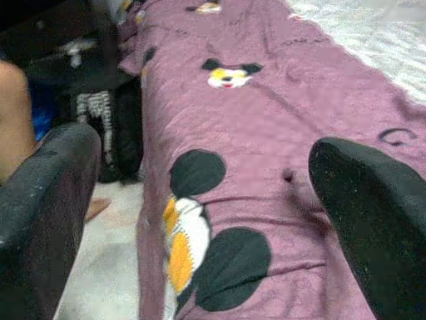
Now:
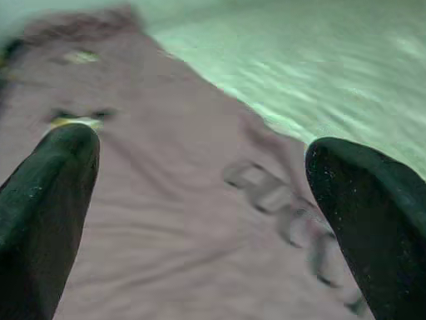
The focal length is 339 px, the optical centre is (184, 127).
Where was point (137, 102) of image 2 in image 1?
[280, 59]
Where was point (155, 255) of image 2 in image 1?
hidden
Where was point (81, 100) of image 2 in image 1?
[225, 51]
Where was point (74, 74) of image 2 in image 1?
[208, 24]
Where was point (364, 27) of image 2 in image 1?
out of view
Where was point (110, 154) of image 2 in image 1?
[270, 103]
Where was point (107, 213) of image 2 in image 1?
[286, 148]
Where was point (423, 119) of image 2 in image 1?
out of view
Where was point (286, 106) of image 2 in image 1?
[422, 80]
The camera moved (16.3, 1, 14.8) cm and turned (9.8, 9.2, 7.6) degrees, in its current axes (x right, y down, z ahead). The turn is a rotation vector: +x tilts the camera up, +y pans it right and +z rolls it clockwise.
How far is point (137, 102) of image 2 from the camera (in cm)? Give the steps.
In image 1: (280, 59)
Lens distortion: small
Corrected for the turn = (280, 59) rotated by (-9.8, -9.2, -7.6) degrees = (216, 111)
Shift in x = 216 - 137 = 79 px
Pixels from centre = 216 - 184 = 32 px
Depth = (focal length * move right - pixels from centre * move ahead) / shift = (339 * 16.3 - 32 * 14.8) / 79 = (5525.7 - 473.6) / 79 = 5052.1 / 79 = 64.0 cm
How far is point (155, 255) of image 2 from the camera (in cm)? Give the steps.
In image 1: hidden, so can't triangulate
Estimated depth: about 30.2 cm
